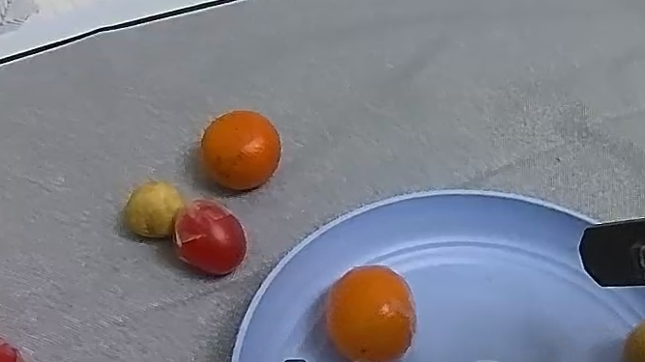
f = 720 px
Prompt: Which direction, right or left, gets the red fruit @ 209,236 over to the grey cloth @ 617,71?
Response: right

Prompt: With the orange fruit @ 369,311 as the goal, is the required motion of the grey cloth @ 617,71 to the left or to the right in the image?
Response: left

Prompt: Seen from the camera, does the orange fruit @ 369,311 have to move closer or farther to get over to the grey cloth @ 617,71?
Response: farther

Prompt: To reach the grey cloth @ 617,71, which vertical direction in the picture must the red fruit @ 209,236 travel?
Response: up

Prompt: From the camera's point of view, does the grey cloth @ 617,71 need to move closer or farther to get to the red fruit @ 209,236?
Response: closer

Prompt: Does the red fruit @ 209,236 measure wider than 0.02 metres? True or false?
Response: True

